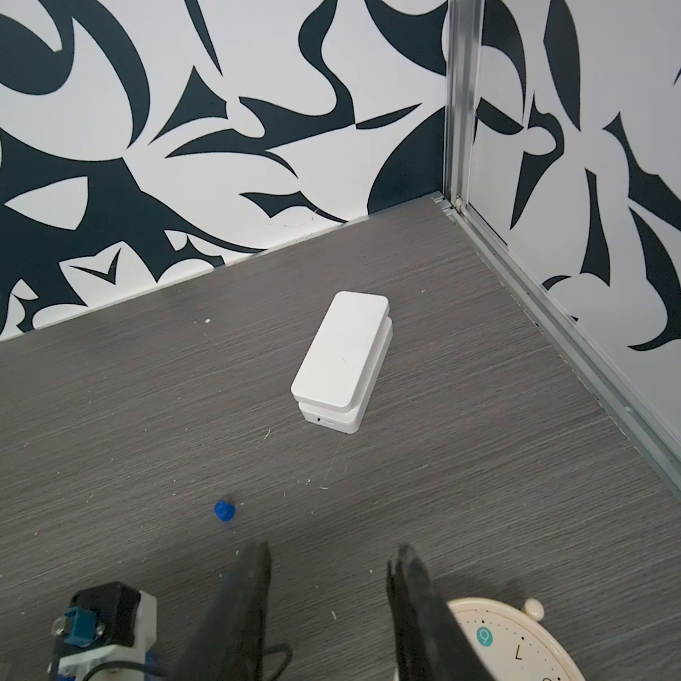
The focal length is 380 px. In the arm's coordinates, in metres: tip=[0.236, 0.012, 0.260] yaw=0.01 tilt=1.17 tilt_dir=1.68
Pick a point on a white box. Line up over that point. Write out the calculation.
White box: pixel (340, 367)
Going straight down, the gripper lands at: (419, 647)
Gap right in the image ≈ -0.051 m
Gap up in the image ≈ 0.210 m
Image right, in the arm's axes = (cos(yaw), sin(yaw)) = (cos(0.01), sin(0.01)) = (1.000, 0.010)
Image up, in the arm's axes = (-sin(yaw), cos(yaw)) = (-0.010, 1.000)
Move = gap right × image right + gap up × image up = -0.051 × (1.000, 0.010) + 0.210 × (-0.010, 1.000) = (-0.053, 0.209) m
Target = tip + move = (0.236, 0.012) + (-0.053, 0.209) = (0.183, 0.221) m
Distance to move = √((-0.053)² + 0.209²) = 0.216 m
Lined up before moving (within 0.02 m)? 0.216 ≥ 0.02, so no
